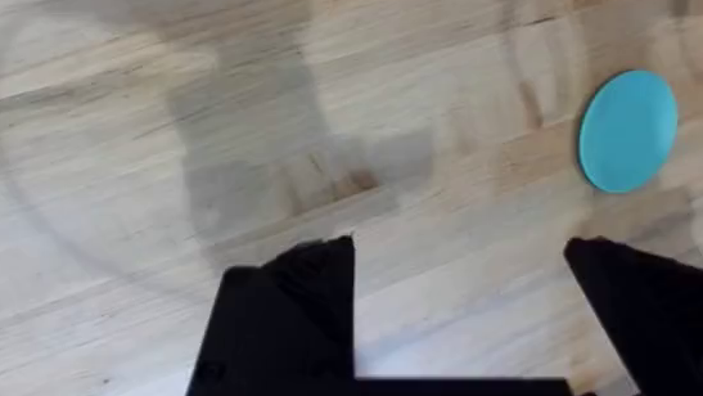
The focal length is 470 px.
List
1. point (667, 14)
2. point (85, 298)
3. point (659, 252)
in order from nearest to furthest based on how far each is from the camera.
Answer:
1. point (85, 298)
2. point (667, 14)
3. point (659, 252)

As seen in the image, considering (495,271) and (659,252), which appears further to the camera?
(659,252)

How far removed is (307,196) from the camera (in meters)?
0.37

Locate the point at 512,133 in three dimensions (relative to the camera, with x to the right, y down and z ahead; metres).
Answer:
(0.143, -0.058, 0.418)

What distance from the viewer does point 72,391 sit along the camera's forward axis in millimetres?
353

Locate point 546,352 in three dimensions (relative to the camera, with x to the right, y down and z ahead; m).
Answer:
(0.210, 0.166, 0.495)

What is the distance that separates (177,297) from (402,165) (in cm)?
20.9

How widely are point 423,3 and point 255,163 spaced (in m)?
0.18

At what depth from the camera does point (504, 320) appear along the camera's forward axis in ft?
1.53

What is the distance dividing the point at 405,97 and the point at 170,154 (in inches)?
7.30

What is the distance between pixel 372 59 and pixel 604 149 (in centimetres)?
24.8

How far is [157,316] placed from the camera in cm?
36.0

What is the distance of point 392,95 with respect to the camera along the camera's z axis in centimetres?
37.7

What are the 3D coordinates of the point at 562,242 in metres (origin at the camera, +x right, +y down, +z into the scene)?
(0.211, 0.044, 0.465)

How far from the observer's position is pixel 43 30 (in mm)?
298

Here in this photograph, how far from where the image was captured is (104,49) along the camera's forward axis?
1.017 ft

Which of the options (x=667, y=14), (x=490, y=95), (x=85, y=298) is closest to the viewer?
(x=85, y=298)

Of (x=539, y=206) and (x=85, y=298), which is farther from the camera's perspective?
(x=539, y=206)

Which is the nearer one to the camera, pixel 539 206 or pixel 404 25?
pixel 404 25

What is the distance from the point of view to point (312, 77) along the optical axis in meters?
0.35

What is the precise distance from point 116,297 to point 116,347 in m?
0.04

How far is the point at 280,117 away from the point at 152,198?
0.11 m

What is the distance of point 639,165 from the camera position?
0.46 meters
